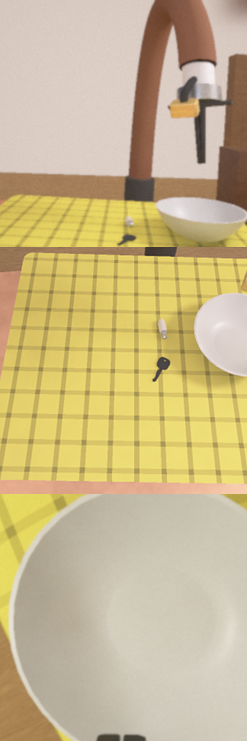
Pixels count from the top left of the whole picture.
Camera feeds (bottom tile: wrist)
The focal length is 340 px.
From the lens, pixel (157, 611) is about 20.8 cm away.
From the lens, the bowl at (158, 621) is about 20.9 cm away.
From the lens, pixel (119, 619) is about 21.5 cm away.
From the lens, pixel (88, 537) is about 18.7 cm away.
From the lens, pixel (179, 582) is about 20.1 cm away.
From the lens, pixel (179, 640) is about 20.9 cm away.
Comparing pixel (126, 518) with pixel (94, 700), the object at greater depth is pixel (94, 700).
